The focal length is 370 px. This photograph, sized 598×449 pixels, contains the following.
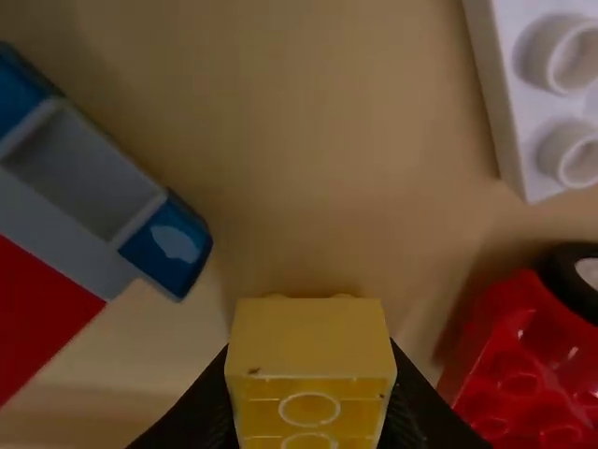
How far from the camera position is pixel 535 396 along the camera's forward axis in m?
0.079

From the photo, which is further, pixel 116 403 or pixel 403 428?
pixel 116 403

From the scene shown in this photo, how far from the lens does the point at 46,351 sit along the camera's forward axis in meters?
0.062

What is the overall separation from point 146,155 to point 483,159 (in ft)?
0.211

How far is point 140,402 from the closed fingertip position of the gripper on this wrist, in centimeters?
6.0

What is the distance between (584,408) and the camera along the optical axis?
7.9 cm

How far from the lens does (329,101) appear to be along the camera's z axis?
63 millimetres

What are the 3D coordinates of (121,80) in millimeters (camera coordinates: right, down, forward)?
(-31, -25, 61)

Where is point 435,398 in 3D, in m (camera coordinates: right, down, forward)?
(0.023, 0.030, 0.064)

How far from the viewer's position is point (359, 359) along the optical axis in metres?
0.069

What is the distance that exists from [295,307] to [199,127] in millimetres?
43

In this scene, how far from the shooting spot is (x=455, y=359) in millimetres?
89

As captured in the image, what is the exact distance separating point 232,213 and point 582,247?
3.05 inches

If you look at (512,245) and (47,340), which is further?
(512,245)

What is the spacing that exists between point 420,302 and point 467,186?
3.3 centimetres

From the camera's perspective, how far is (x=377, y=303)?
3.25 inches

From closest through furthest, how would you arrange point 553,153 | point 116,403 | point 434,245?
point 553,153 < point 434,245 < point 116,403

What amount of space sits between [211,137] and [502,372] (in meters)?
0.077

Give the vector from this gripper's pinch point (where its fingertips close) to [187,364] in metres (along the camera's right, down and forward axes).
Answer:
(-0.035, 0.004, 0.009)

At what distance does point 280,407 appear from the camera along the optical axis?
7.2cm

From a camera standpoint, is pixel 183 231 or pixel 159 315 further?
pixel 159 315

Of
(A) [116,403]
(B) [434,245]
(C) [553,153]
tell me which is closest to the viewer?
(C) [553,153]

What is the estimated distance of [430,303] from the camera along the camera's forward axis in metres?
0.092

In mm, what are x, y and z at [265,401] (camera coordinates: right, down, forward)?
(-8, 34, 71)

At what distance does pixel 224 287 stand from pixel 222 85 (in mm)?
46

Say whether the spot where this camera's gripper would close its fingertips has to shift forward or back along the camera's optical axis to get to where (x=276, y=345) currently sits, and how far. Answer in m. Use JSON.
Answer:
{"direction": "back", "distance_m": 0.023}

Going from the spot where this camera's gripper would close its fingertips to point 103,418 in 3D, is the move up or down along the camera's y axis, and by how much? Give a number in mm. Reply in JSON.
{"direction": "down", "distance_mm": 27}
